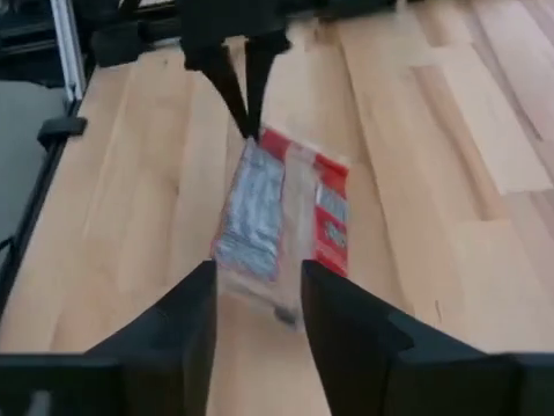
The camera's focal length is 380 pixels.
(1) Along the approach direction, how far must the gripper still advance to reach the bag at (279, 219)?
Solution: 14.6 cm
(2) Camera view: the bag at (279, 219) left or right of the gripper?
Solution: Right
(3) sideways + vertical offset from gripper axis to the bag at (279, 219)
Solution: 2.5 cm right, then 4.2 cm down
